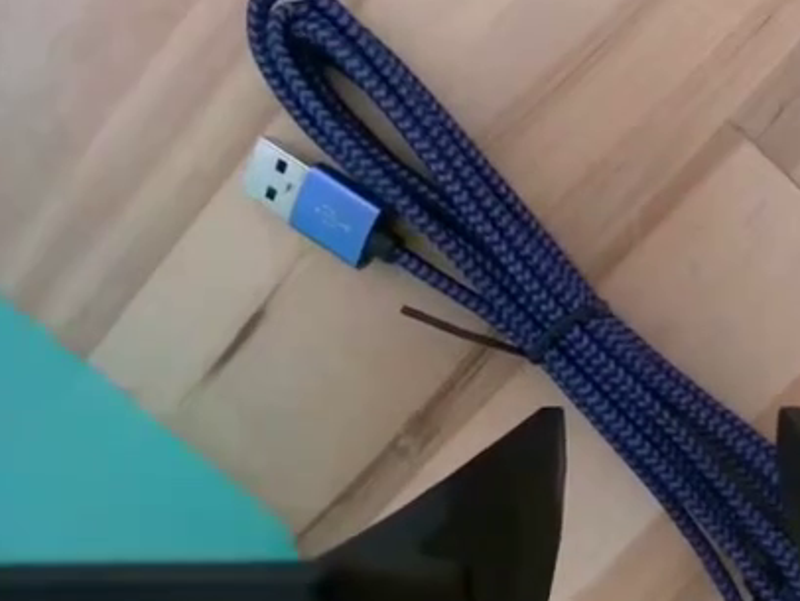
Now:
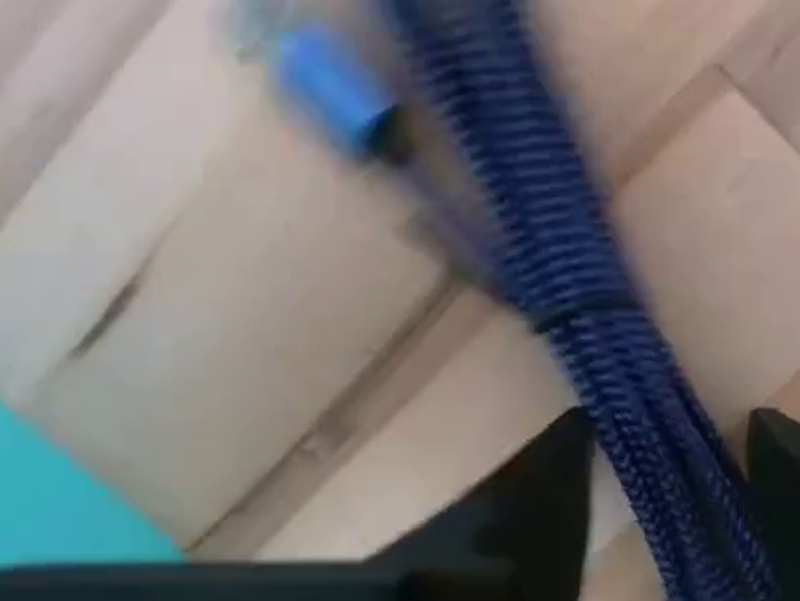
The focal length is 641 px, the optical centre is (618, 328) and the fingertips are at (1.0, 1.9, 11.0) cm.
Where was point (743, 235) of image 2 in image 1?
[756, 260]
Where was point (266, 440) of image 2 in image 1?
[365, 440]
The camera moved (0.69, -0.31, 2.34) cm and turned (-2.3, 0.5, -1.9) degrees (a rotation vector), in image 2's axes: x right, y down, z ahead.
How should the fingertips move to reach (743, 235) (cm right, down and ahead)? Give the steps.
Match in image 1: (756, 260)
Lens distortion: small, but the shift is too small to rely on once the turn is undone
Depth by eye ≈ 10.1 cm
Right of the camera = (x - centre x) * depth / focal length = (743 - 618) * 10.1 / 641 = 2.0 cm
Down from the camera = (y - centre y) * depth / focal length = (235 - 328) * 10.1 / 641 = -1.5 cm
Offset = (right, down, depth) - fingertips = (2.0, -1.5, 10.1) - (1.0, 1.9, 11.0) = (1.0, -3.4, -0.9) cm
Between the fingers? no
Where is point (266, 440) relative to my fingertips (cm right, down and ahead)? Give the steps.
Match in image 1: (365, 440)
Lens distortion: small
Corrected for the turn = (365, 440) rotated by (2.3, -0.5, 1.9) degrees = (357, 406)
Parallax in x = 357 - 266 = 91 px
Pixels from centre = 357 - 618 = -261 px
Depth = (focal length * move right - pixels from centre * move ahead) / parallax = (641 * 0.69 - (-261) * 2.34) / 91 = (442.29 - (-610.74)) / 91 = 1053.03 / 91 = 11.6 cm
Right of the camera = (x - centre x) * depth / focal length = (266 - 618) * 11.6 / 641 = -6.4 cm
Down from the camera = (y - centre y) * depth / focal length = (440 - 328) * 11.6 / 641 = 2.0 cm
Offset = (right, down, depth) - fingertips = (-6.4, 2.0, 11.6) - (1.0, 1.9, 11.0) = (-7.4, 0.1, 0.6) cm
Between the fingers? no
